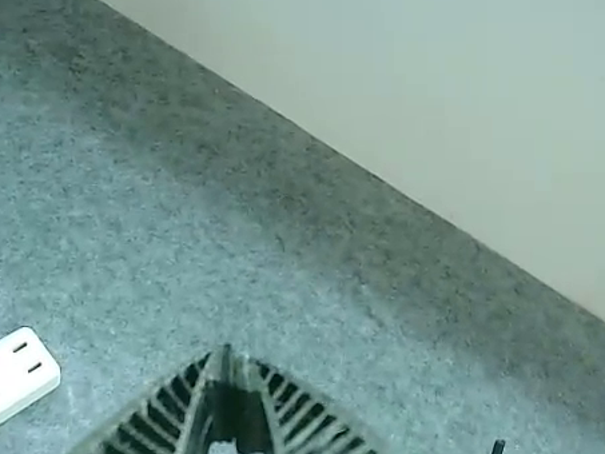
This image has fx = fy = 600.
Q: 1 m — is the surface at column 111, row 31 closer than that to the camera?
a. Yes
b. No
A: a. Yes
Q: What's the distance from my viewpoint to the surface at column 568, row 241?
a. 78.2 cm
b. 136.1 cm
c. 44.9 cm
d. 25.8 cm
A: c. 44.9 cm
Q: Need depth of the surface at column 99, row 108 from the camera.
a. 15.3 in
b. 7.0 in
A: a. 15.3 in
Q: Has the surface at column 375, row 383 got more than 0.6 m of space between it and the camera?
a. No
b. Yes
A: a. No
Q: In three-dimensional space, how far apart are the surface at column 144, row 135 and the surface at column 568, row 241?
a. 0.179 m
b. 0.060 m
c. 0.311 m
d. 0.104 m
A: c. 0.311 m
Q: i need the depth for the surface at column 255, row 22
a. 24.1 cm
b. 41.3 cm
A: b. 41.3 cm
